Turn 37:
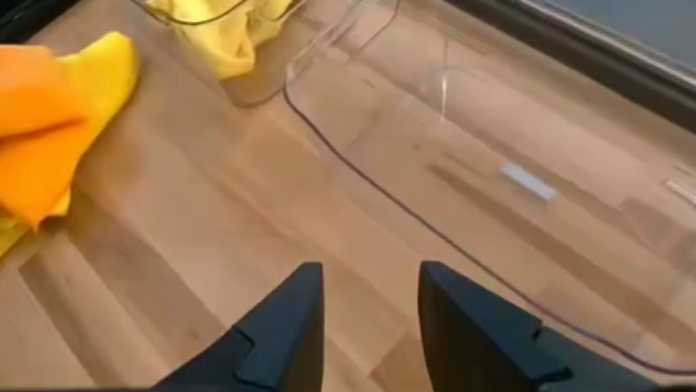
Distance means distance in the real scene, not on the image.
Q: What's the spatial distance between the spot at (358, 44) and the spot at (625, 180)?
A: 0.236 m
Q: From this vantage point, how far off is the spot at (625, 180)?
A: 0.358 m
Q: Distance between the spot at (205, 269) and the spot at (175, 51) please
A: 0.224 m
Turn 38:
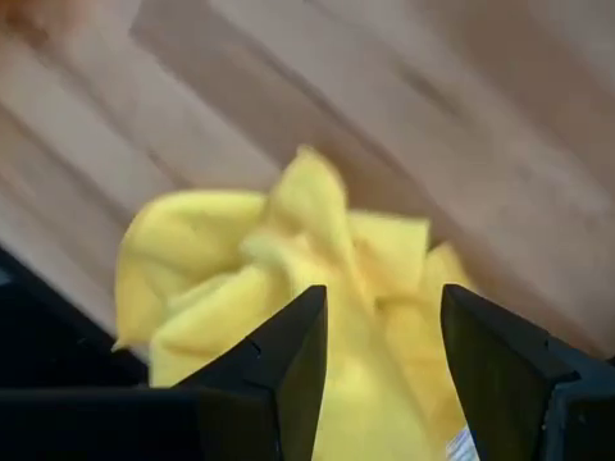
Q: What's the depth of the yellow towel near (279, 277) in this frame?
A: 0.183 m
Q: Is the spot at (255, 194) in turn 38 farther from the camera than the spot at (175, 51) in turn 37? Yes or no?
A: no
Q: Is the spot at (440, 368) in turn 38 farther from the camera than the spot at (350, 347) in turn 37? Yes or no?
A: no
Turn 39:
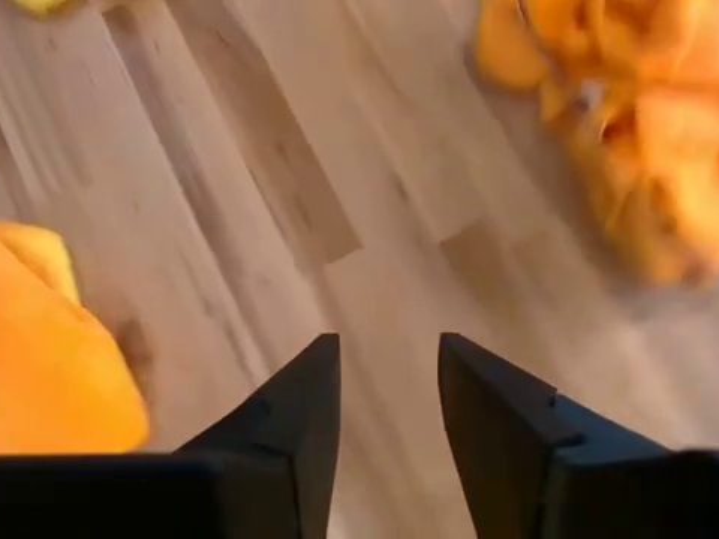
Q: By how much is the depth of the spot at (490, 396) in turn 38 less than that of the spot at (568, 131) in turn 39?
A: 0.250 m
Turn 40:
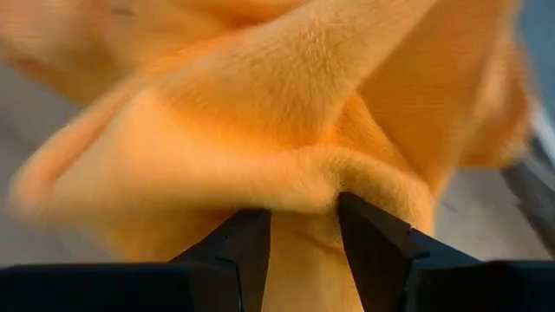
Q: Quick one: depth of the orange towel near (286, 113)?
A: 0.102 m
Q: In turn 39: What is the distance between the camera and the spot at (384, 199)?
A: 0.323 m
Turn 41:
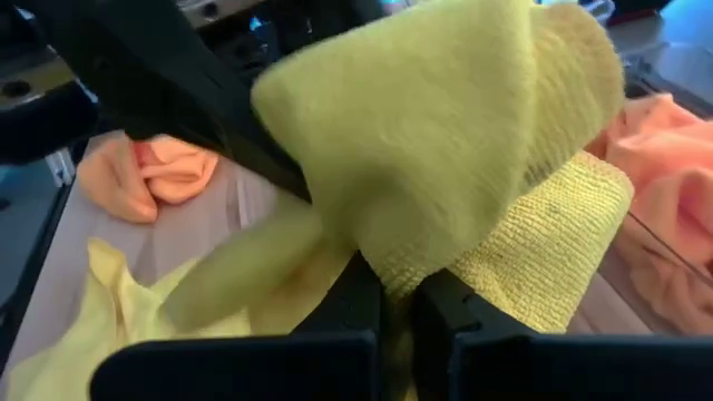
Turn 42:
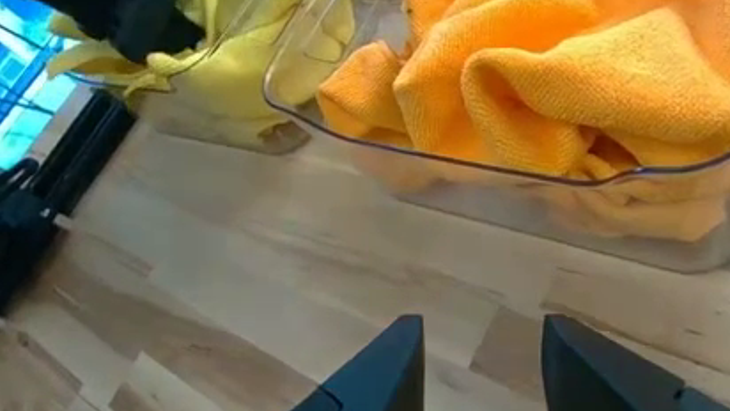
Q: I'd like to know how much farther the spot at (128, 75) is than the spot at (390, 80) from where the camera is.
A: 0.113 m
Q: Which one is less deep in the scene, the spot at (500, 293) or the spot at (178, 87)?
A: the spot at (500, 293)
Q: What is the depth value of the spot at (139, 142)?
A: 0.612 m
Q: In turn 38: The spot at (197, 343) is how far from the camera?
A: 0.184 m
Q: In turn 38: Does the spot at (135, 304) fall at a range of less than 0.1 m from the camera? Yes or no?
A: no
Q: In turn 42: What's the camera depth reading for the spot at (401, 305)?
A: 0.339 m
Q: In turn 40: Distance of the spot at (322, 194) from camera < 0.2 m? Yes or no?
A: yes
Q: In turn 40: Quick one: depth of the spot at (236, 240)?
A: 0.067 m
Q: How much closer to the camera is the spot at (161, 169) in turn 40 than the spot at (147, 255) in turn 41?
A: 0.312 m
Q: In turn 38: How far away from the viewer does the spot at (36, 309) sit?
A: 0.331 m
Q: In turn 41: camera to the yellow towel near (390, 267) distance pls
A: 0.089 m
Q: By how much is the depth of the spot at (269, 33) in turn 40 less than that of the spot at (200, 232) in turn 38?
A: 0.141 m
